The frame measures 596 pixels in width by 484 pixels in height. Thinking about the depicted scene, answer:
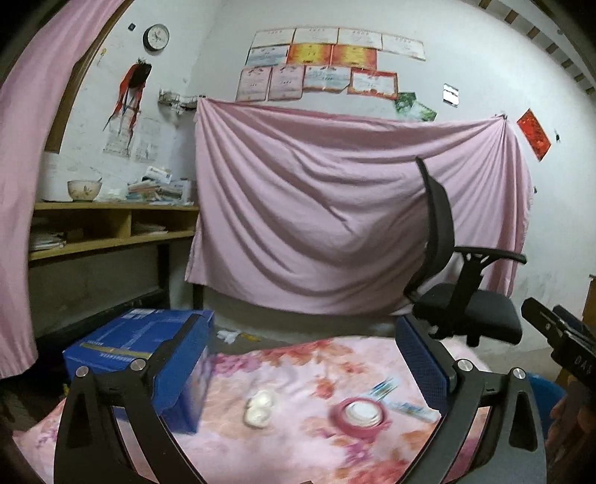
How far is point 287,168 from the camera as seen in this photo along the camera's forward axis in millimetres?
1052

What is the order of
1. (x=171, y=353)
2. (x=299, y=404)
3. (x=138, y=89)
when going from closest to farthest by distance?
1. (x=171, y=353)
2. (x=299, y=404)
3. (x=138, y=89)

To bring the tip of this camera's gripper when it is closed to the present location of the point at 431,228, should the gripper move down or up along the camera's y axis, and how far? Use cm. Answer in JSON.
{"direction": "up", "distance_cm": 10.8}

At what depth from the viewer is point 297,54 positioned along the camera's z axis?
3.364 ft

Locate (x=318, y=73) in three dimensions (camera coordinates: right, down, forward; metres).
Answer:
(0.114, -1.026, 1.026)

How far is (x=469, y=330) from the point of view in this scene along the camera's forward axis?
0.510 meters

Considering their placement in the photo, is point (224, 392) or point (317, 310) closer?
point (224, 392)

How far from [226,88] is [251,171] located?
67.0 centimetres

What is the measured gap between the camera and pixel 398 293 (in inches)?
40.76

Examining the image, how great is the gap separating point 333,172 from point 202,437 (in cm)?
106.5

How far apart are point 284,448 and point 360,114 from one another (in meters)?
1.305

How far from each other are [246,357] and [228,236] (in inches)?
34.02

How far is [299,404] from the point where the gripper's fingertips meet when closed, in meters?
0.174

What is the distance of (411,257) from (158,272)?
4.901 ft

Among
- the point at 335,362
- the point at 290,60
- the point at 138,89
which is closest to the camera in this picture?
the point at 335,362

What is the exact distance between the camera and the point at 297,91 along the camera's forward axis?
1061 mm

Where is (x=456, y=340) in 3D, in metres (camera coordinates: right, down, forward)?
(0.317, 0.179, 0.356)

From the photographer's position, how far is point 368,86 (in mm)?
991

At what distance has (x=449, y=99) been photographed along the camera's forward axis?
35.66 inches

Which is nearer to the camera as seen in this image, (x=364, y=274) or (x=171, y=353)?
(x=171, y=353)

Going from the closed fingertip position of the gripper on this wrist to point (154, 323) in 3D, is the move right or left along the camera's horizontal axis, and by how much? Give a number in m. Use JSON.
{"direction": "left", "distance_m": 0.185}

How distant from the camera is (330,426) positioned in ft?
0.630

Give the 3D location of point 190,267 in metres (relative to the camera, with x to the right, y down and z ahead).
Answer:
(-0.584, 0.086, 1.141)

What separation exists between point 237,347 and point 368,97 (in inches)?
60.59

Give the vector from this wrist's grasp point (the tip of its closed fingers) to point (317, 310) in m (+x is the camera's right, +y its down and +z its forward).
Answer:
(0.090, 0.257, 0.974)

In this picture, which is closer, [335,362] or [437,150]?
[335,362]

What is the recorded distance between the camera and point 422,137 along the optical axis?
36.76 inches
